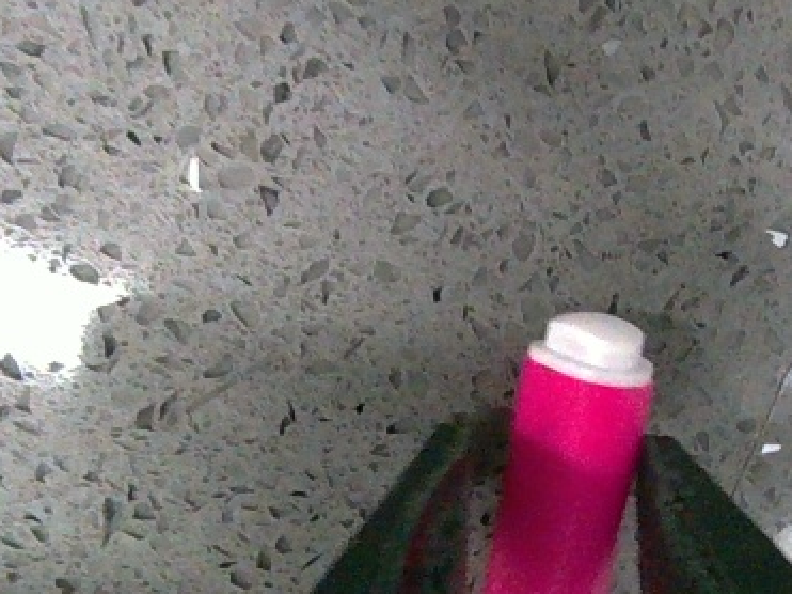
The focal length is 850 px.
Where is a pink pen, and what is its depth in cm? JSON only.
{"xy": [581, 409], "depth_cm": 9.1}
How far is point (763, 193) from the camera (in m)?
0.116
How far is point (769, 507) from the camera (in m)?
0.124
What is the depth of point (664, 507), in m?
0.086
